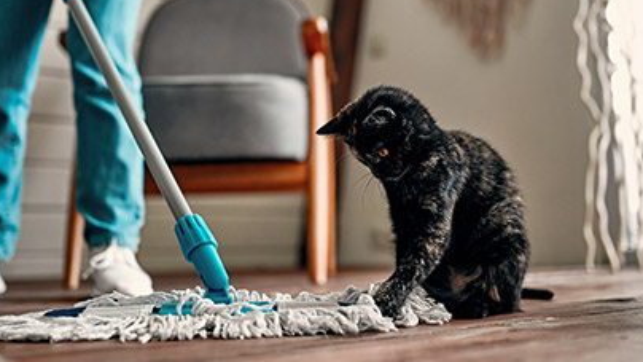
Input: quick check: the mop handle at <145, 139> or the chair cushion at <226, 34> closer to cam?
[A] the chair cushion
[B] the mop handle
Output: B
